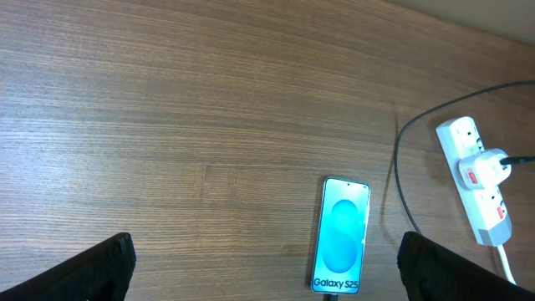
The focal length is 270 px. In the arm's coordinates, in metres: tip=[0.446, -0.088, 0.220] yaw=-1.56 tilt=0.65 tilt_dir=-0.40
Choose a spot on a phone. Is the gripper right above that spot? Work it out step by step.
Phone: at (338, 256)
Going straight down, the gripper lands at: (208, 203)
Error right in the image ≈ 0.169 m
Error up in the image ≈ -0.068 m
Image right, in the arm's axes = (cos(yaw), sin(yaw)) = (cos(-1.56), sin(-1.56)) = (0.011, -1.000)
Image up, in the arm's axes = (-sin(yaw), cos(yaw)) = (1.000, 0.011)
Move = error right × image right + error up × image up = 0.169 × (0.011, -1.000) + (-0.068) × (1.000, 0.011) = (-0.066, -0.170) m
Goal = tip + move = (0.446, -0.088) + (-0.066, -0.170) = (0.380, -0.258) m
Length of the move = √((-0.066)² + (-0.170)²) = 0.182 m
Lined up (within 0.02 m)? 0.182 ≥ 0.02, so no
